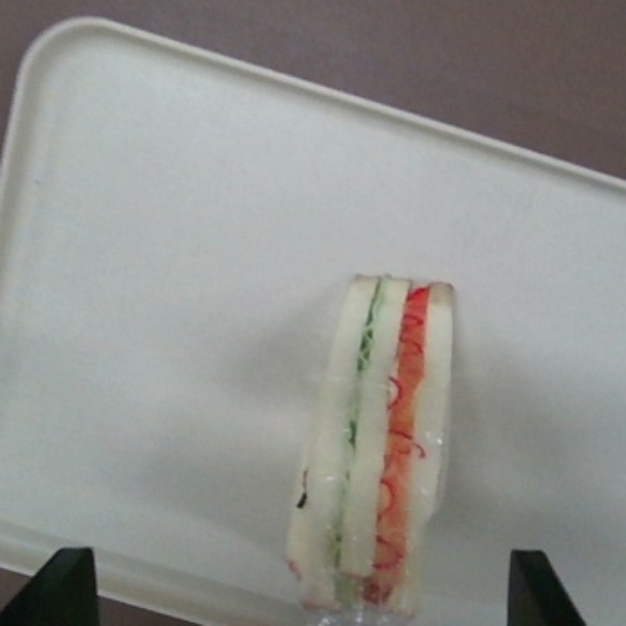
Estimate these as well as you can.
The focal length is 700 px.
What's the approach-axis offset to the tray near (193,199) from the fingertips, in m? 0.176 metres
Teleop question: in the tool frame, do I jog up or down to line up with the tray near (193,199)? up
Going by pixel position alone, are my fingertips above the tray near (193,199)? no
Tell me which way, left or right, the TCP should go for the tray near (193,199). left
